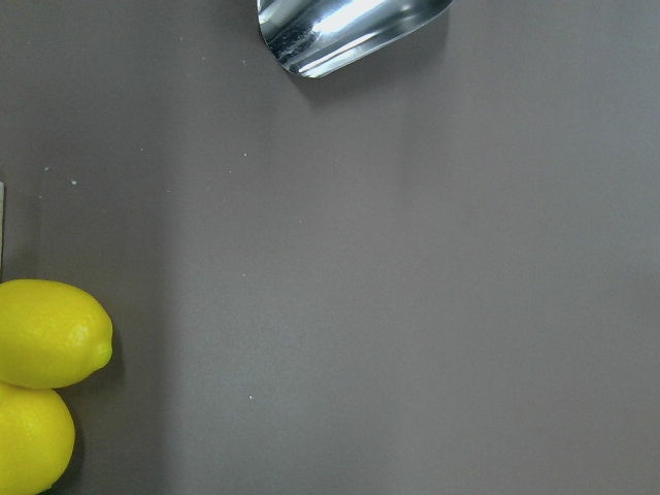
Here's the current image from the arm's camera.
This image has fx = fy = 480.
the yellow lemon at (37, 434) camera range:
29.9 cm
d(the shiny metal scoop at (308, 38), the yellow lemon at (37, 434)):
30.9 cm
